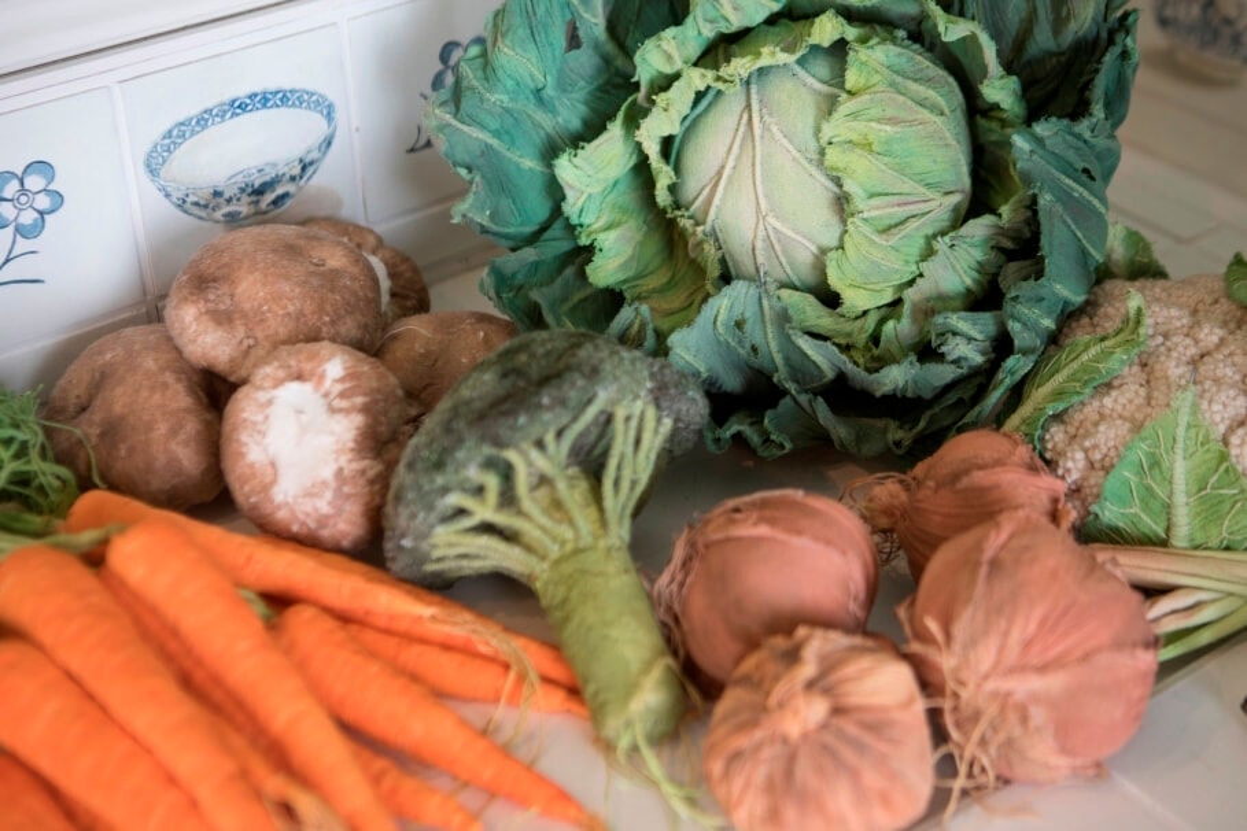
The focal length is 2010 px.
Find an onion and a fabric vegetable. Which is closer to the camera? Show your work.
Onion: at (1029, 652), depth ≈ 54.5 cm
Fabric vegetable: at (557, 503), depth ≈ 60.9 cm
Depths: 54.5 < 60.9
Answer: onion
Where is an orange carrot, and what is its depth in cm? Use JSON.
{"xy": [332, 584], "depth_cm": 61.8}
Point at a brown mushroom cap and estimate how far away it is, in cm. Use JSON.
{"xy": [272, 296], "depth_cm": 67.1}
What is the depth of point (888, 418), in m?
0.68
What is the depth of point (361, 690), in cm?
59.4
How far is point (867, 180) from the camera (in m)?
0.65
